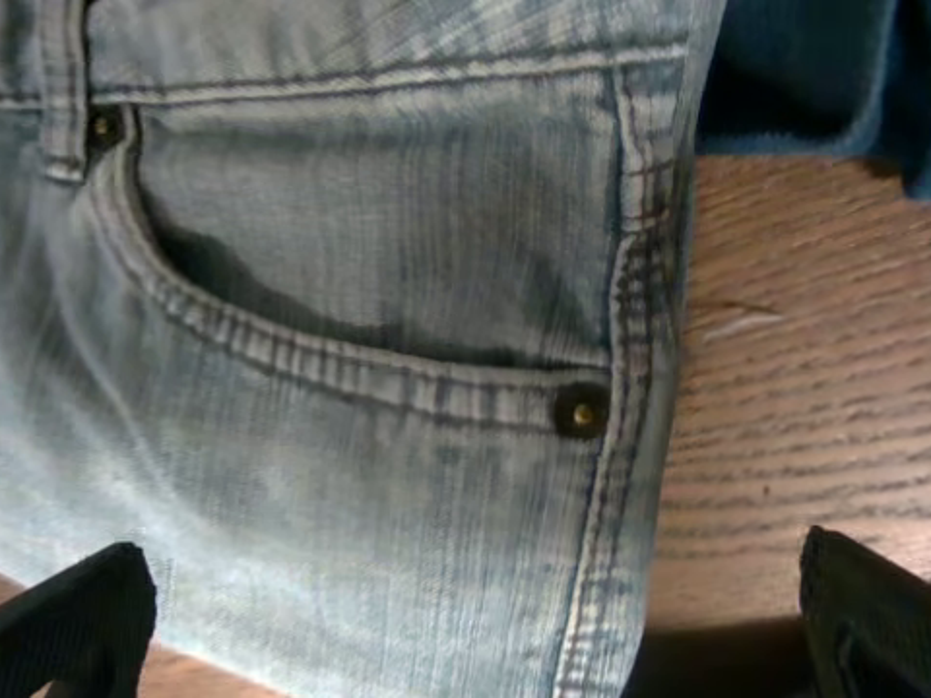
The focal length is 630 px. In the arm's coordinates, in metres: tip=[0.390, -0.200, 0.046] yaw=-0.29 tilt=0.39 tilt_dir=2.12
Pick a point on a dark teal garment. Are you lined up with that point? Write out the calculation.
Dark teal garment: at (918, 84)
Where the gripper would land: (498, 496)
Offset right in the picture: about 0.068 m
Offset up in the picture: about 0.077 m
Picture right, in the arm's axes = (cos(yaw), sin(yaw)) = (cos(-0.29), sin(-0.29)) = (0.958, -0.286)
Picture up, in the arm's axes = (-sin(yaw), cos(yaw)) = (0.286, 0.958)
Move = offset right * picture right + offset up * picture up = 0.068 * (0.958, -0.286) + 0.077 * (0.286, 0.958) = (0.087, 0.054) m
Target = tip + move = (0.390, -0.200) + (0.087, 0.054) = (0.477, -0.146) m
Distance to move = sqrt(0.087^2 + 0.054^2) = 0.102 m
Lined up (within 0.02 m)? 0.102 >= 0.02, so no
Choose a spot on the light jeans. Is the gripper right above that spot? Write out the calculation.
Light jeans: at (258, 241)
Where the gripper would land: (498, 496)
Offset right in the picture: about -0.058 m
Offset up in the picture: about 0.050 m
Picture right, in the arm's axes = (cos(yaw), sin(yaw)) = (cos(-0.29), sin(-0.29)) = (0.958, -0.286)
Picture up, in the arm's axes = (-sin(yaw), cos(yaw)) = (0.286, 0.958)
Move = offset right * picture right + offset up * picture up = -0.058 * (0.958, -0.286) + 0.050 * (0.286, 0.958) = (-0.041, 0.064) m
Target = tip + move = (0.390, -0.200) + (-0.041, 0.064) = (0.349, -0.136) m
Distance to move = sqrt((-0.041)^2 + 0.064^2) = 0.076 m
Lined up (within 0.02 m)? 0.076 >= 0.02, so no
